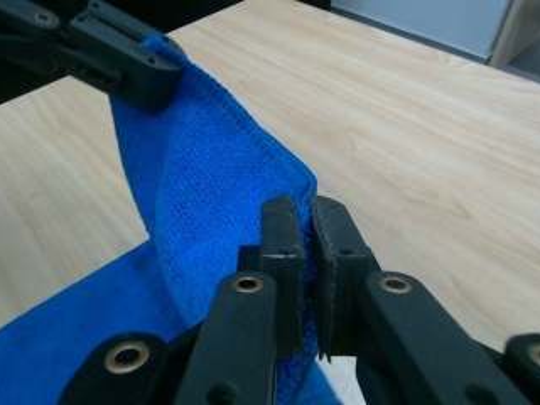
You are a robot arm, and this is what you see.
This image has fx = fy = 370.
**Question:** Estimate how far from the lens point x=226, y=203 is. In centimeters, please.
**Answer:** ~11.9 cm

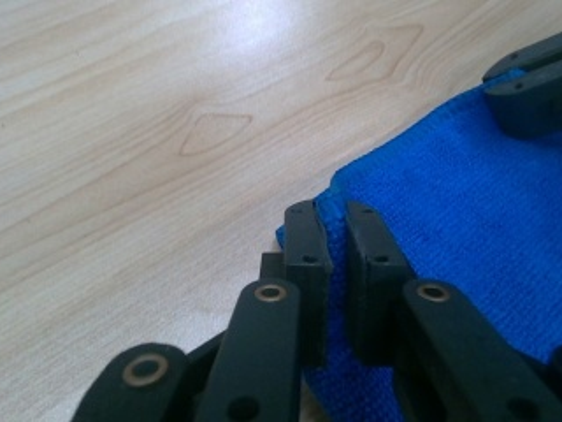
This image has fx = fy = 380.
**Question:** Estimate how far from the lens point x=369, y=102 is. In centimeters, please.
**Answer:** ~15.5 cm

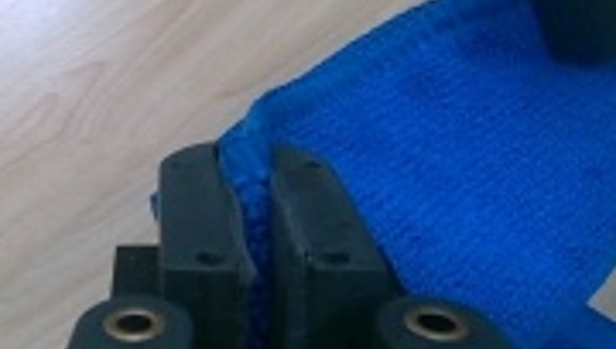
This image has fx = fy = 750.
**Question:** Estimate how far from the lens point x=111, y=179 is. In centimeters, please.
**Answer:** ~25.9 cm

